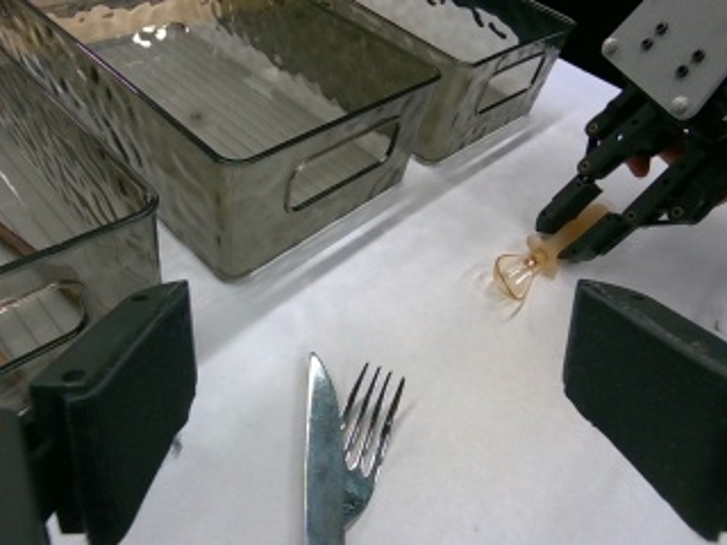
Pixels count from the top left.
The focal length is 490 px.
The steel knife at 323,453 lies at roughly 19.7cm from the camera.
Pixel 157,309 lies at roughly 8.3cm from the camera.
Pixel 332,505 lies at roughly 18.5cm from the camera.
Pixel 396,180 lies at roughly 32.5cm from the camera.
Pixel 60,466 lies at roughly 6.3cm from the camera.
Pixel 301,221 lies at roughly 25.9cm from the camera.
